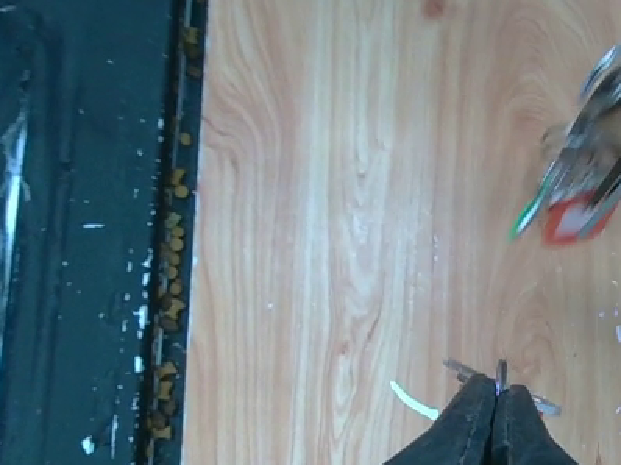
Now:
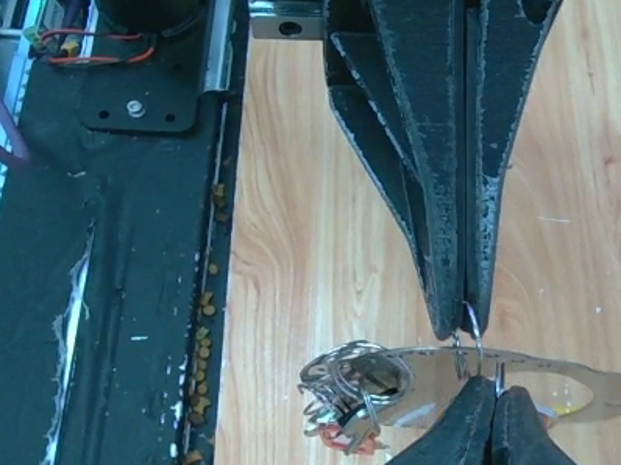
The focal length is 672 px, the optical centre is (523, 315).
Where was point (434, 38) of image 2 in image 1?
out of view
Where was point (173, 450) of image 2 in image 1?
[139, 364]
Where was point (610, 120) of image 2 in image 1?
out of view
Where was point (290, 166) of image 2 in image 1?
[276, 3]
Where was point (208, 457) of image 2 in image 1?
[182, 373]
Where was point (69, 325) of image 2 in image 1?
[7, 207]
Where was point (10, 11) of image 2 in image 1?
out of view
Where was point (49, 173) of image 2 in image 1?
out of view
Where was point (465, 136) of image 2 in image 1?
moved
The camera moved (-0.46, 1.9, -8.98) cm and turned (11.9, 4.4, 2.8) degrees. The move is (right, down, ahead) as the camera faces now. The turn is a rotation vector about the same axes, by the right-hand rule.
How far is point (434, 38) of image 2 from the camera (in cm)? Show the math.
Same point in image 1: out of view, so can't triangulate
Depth: about 13.1 cm
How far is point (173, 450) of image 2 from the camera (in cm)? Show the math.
Same point in image 1: (139, 364)
Lens distortion: small
With the camera's turn undone = (139, 364) rotated by (-11.9, -4.4, -2.8) degrees = (56, 537)
Shift in x = 56 - 173 = -117 px
Pixels from centre = 56 - 523 = -467 px
Depth = (focal length * move right - pixels from centre * move ahead) / shift = (672 * (-0.46) - (-467) * (-8.98)) / (-117) = (-309.12 - 4193.66) / (-117) = -4502.78 / (-117) = 38.5 cm
